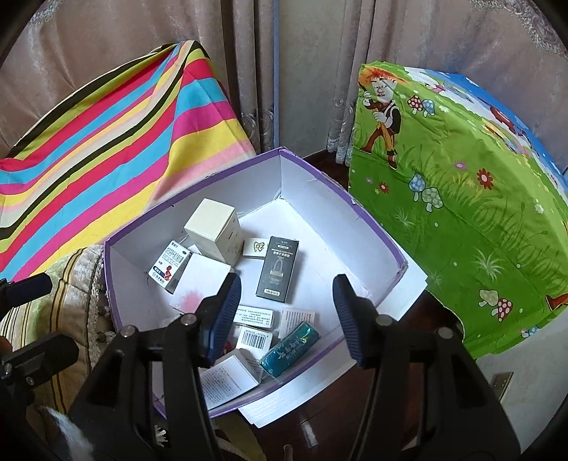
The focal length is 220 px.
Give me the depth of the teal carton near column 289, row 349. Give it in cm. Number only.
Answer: 19.9
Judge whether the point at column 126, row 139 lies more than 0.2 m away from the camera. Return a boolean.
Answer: True
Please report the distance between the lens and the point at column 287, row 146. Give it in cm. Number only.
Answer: 95.8
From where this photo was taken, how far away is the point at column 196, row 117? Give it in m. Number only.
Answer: 0.280
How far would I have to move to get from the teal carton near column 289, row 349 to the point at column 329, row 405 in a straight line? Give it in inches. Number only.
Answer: 24.7
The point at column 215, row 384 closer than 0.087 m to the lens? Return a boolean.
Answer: False
